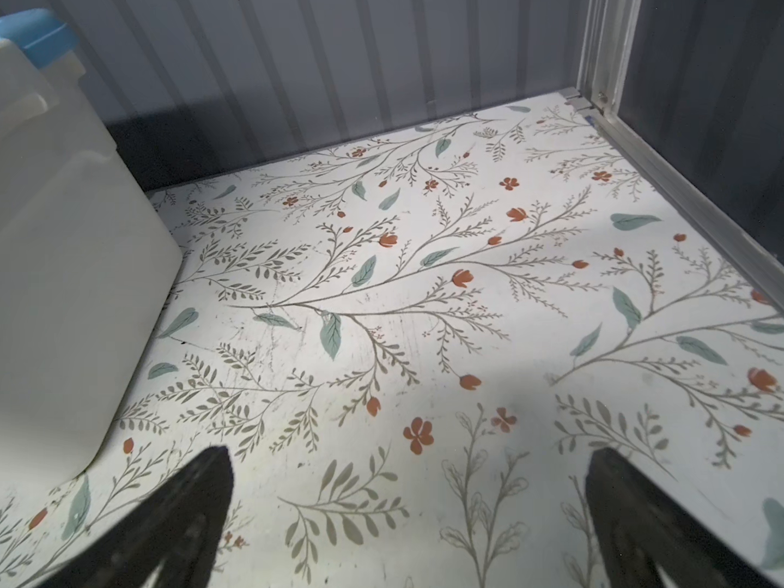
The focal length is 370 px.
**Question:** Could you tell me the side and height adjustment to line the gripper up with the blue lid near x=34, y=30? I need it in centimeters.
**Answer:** The offset is 20.4 centimetres left and 10.2 centimetres up.

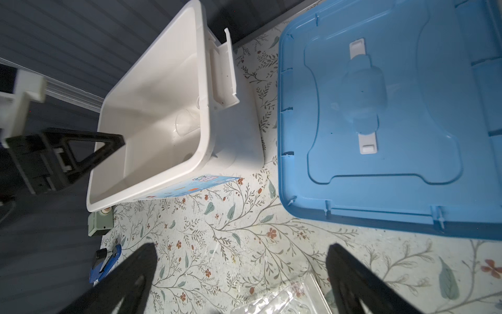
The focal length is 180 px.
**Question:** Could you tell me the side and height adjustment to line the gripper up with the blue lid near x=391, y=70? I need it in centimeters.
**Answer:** The offset is 20.3 centimetres right and 7.4 centimetres up.

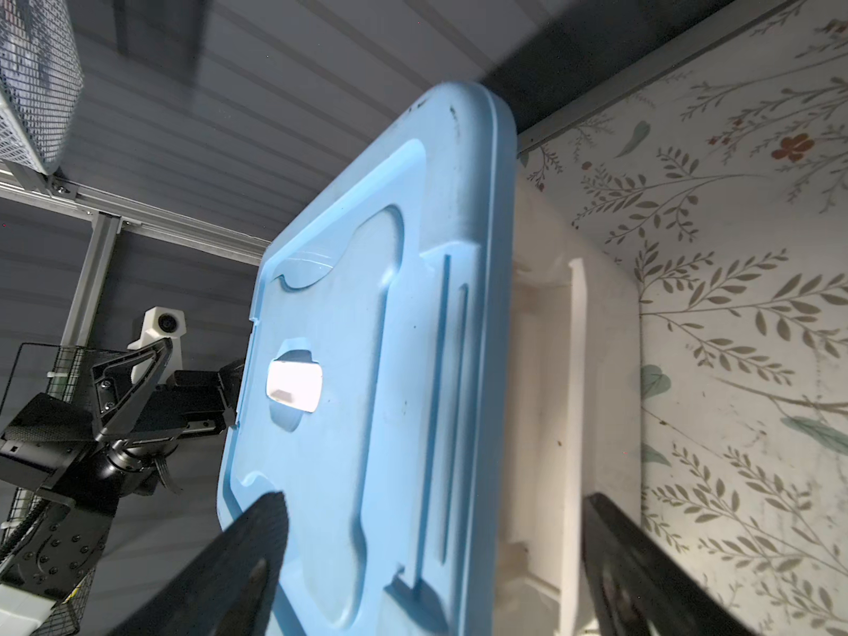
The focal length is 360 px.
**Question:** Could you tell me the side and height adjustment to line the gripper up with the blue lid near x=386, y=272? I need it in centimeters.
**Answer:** The offset is 1.7 centimetres left and 3.4 centimetres up.

